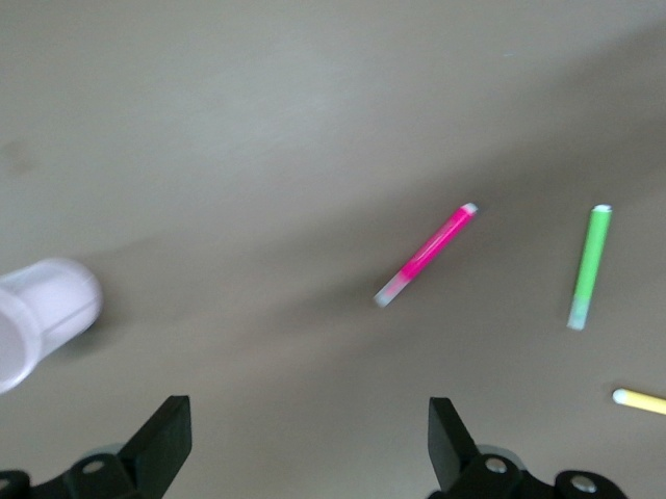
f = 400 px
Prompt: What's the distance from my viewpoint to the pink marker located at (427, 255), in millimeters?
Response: About 401 mm.

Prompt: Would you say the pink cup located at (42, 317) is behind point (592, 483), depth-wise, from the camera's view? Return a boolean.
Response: true

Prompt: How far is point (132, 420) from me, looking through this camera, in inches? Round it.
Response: Roughly 18 in.

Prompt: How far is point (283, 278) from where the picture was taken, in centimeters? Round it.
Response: That's 41 cm.

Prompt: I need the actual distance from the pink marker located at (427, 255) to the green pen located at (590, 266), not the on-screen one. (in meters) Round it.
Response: roughly 0.17 m

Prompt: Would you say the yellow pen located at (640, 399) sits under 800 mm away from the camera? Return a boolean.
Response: true

